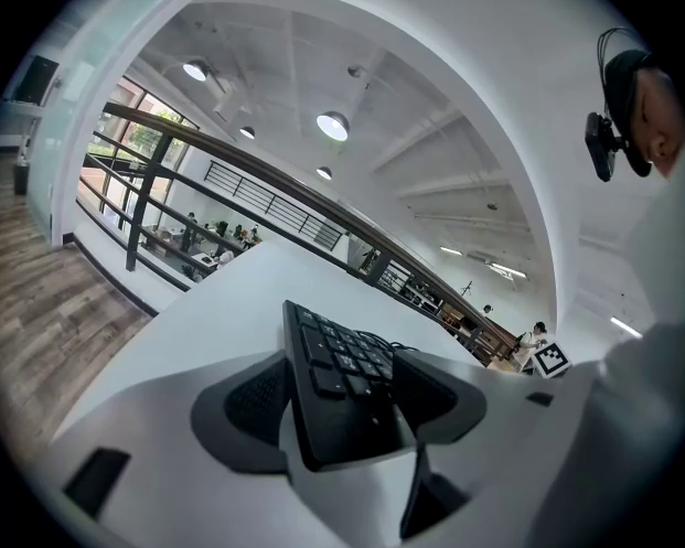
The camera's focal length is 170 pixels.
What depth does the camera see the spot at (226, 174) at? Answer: 3826 millimetres
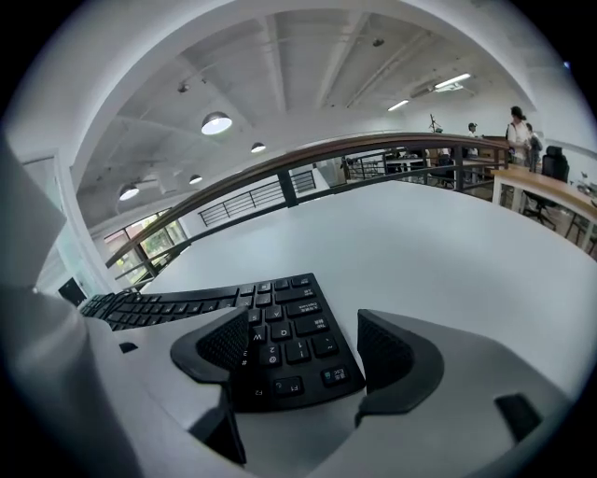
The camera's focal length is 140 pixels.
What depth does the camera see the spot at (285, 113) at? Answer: 3510 millimetres
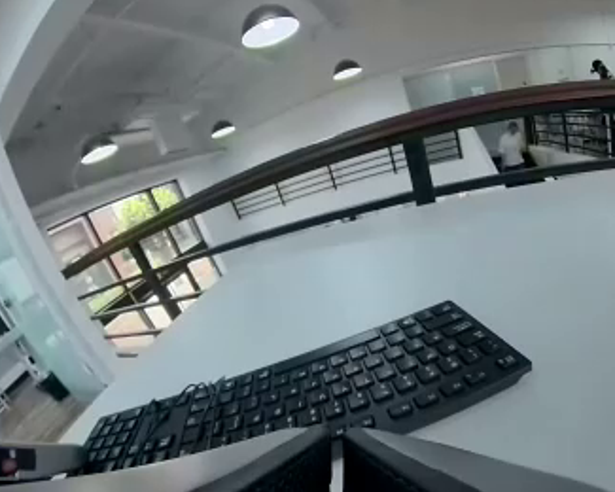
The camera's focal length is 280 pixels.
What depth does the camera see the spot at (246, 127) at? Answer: 5342 millimetres
